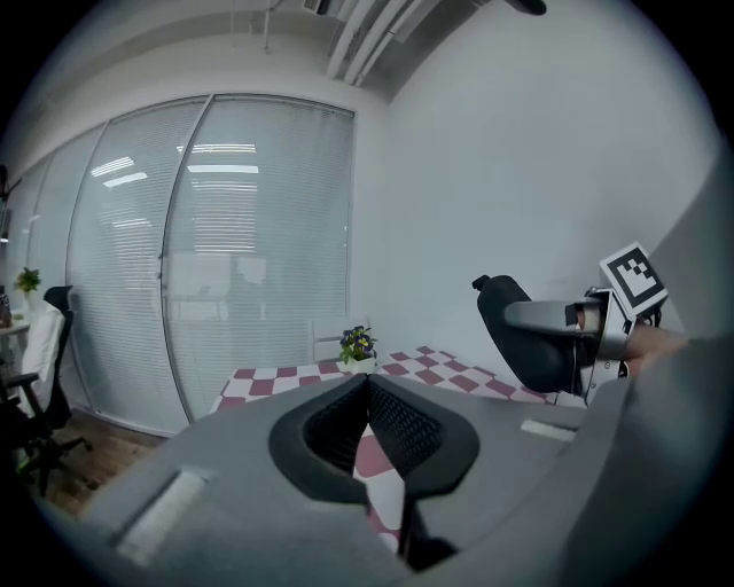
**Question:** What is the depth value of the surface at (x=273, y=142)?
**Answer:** That's 78.3 centimeters.

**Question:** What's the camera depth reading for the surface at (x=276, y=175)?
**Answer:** I'd estimate 82.2 centimeters.

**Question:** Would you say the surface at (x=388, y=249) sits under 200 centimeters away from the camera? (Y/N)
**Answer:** Y

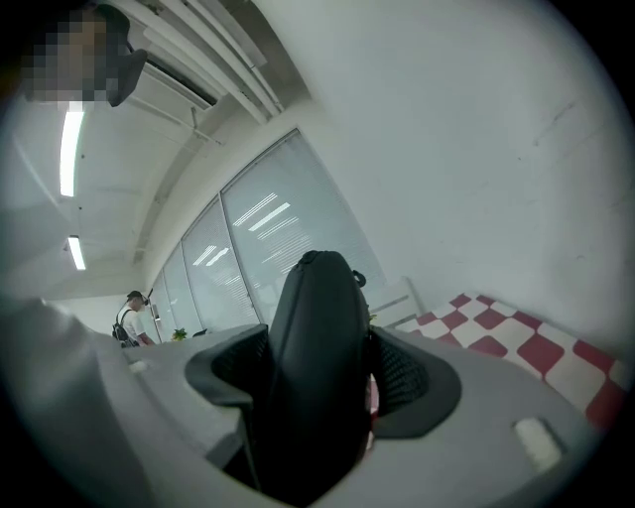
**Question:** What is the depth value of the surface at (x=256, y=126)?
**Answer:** That's 131.7 centimeters.

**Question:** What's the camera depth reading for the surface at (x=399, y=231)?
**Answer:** I'd estimate 86.0 centimeters.

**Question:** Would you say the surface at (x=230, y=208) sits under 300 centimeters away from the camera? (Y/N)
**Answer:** Y

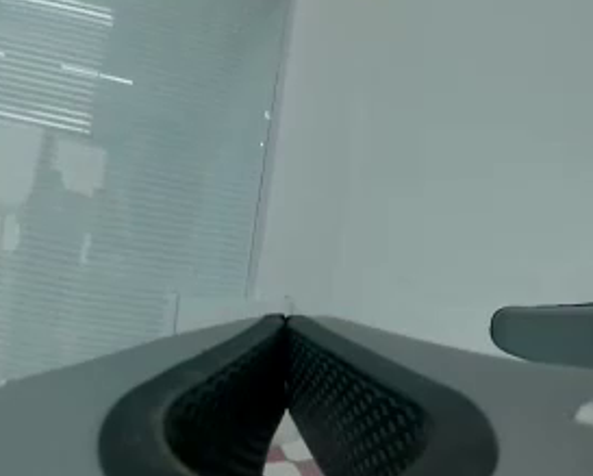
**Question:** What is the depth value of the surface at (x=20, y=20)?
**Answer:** That's 62.0 centimeters.

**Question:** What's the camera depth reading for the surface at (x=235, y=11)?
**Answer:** I'd estimate 88.3 centimeters.

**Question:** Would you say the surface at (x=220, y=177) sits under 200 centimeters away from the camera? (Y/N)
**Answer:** Y

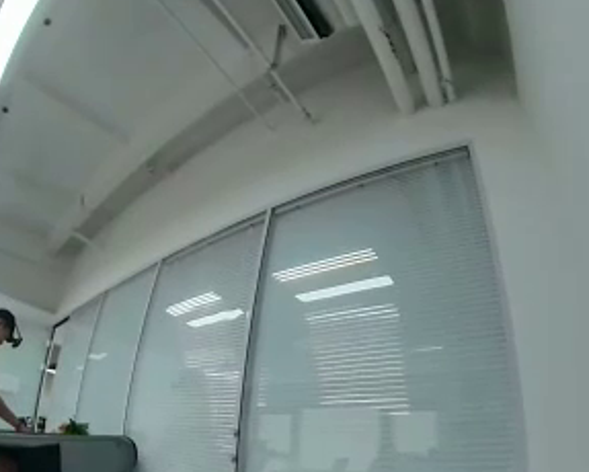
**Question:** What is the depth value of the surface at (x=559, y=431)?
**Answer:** That's 49.1 centimeters.

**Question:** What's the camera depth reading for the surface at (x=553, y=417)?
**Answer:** I'd estimate 52.2 centimeters.

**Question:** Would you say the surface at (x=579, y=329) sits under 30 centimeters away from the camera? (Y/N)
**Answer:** N

